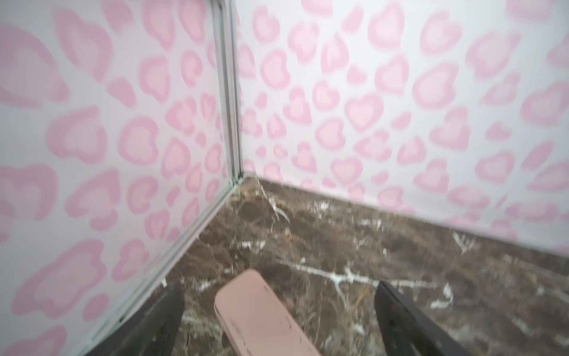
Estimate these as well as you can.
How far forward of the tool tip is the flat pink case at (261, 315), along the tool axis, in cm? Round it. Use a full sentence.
The flat pink case at (261, 315) lies ahead of the gripper tips, along the gripper axis, by 9 centimeters.
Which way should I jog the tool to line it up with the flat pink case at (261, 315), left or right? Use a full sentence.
With the gripper as reference, the flat pink case at (261, 315) sits to the left.
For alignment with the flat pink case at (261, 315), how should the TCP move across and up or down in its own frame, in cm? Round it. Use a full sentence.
The alignment correction needed for the flat pink case at (261, 315) in the gripper's frame is 2 centimeters left and 17 centimeters down.
